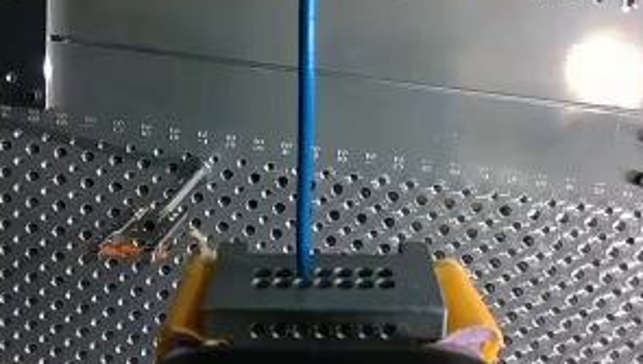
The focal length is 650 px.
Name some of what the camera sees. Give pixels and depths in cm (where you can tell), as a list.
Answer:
- perforated table (504, 123): 45.1 cm
- connector (323, 295)

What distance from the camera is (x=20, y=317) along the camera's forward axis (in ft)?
1.659

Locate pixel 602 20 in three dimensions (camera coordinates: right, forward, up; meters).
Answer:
(0.183, 0.431, 0.105)

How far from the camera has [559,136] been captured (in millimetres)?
452

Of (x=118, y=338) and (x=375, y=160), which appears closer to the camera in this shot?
(x=375, y=160)

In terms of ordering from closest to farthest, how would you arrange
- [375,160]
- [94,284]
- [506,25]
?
[506,25]
[375,160]
[94,284]

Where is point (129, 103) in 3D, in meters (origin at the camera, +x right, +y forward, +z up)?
(-0.134, 0.458, 0.055)

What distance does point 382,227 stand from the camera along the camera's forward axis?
475 millimetres

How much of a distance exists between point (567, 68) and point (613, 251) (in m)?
0.139

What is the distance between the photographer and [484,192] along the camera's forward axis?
465mm

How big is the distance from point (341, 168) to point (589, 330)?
0.726 feet

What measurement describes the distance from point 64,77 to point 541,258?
36.2 cm

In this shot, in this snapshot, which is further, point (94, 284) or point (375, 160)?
point (94, 284)

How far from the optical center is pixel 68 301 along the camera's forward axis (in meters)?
0.501

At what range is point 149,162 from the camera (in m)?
0.469

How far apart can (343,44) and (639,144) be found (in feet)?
0.700

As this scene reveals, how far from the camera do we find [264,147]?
0.463 m

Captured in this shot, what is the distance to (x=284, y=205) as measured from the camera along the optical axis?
1.570ft
